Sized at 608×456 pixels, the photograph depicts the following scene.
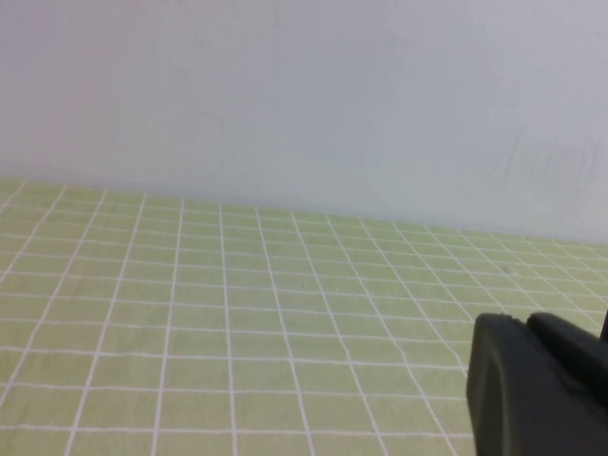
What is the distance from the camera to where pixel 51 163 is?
64.8cm

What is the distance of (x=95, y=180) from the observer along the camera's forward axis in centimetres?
66.3

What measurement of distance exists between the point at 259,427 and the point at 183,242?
0.865ft

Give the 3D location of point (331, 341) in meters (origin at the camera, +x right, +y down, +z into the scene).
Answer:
(0.025, 0.085, 0.457)

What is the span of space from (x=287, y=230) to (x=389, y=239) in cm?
12.5

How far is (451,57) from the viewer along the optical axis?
2.155 ft

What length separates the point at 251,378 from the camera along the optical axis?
397 mm

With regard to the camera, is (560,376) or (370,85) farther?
(370,85)

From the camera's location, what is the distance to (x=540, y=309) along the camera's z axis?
571 millimetres

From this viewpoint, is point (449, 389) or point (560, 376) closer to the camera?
point (560, 376)

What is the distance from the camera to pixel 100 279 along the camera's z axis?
1.579 feet

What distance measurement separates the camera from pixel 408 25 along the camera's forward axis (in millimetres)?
636

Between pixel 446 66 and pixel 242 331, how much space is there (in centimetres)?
40.2

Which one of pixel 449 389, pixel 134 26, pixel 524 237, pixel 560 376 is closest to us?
pixel 560 376

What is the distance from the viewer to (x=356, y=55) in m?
0.641

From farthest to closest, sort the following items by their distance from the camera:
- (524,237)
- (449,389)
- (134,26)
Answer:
(524,237)
(134,26)
(449,389)

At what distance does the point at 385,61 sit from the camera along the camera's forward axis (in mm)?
648

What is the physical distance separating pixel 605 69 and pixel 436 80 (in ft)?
0.683

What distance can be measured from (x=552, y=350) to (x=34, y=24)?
62.1 centimetres

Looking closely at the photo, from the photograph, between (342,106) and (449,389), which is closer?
(449,389)

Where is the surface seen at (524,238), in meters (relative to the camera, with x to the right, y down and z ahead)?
(0.297, 0.004, 0.764)

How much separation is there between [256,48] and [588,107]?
0.410m

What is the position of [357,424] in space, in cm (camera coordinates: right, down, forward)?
(3.7, 12.3, 37.5)
